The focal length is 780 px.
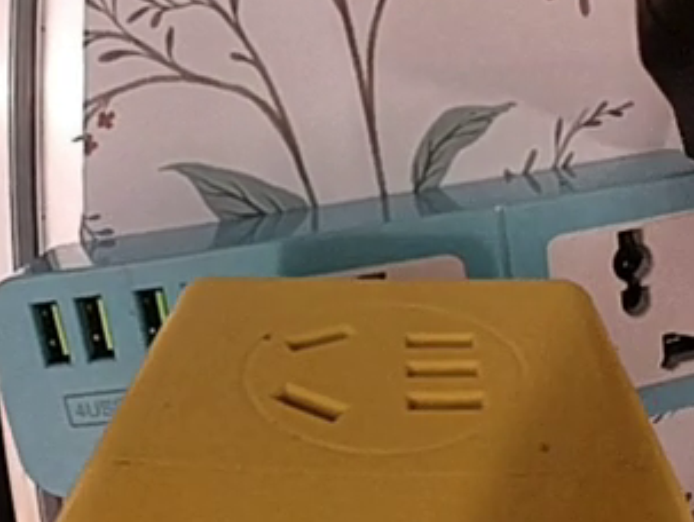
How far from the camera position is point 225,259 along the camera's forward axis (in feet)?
0.453

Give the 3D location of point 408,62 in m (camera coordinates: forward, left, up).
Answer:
(0.164, -0.013, 0.042)

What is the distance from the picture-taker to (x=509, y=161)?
0.552ft

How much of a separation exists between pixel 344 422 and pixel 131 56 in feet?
0.377

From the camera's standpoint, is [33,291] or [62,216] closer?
[33,291]

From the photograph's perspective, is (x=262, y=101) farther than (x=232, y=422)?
Yes

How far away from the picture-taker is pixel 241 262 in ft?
0.453

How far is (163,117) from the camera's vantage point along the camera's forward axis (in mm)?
166

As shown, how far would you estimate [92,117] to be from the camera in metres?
0.166

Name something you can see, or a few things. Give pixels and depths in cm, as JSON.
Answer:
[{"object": "teal plastic power strip", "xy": [635, 271], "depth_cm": 14.3}, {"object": "yellow plastic socket cube", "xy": [372, 511], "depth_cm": 6.6}]

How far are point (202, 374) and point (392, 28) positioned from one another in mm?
102

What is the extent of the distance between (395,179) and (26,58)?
0.093 meters

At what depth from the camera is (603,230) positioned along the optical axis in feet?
0.456

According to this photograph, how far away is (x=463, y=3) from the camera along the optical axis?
161mm

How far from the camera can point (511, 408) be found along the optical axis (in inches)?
3.12

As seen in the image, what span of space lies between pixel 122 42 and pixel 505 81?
0.278ft

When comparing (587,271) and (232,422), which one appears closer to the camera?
(232,422)

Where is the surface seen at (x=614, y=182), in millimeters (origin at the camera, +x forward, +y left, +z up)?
(143, -51, 14)
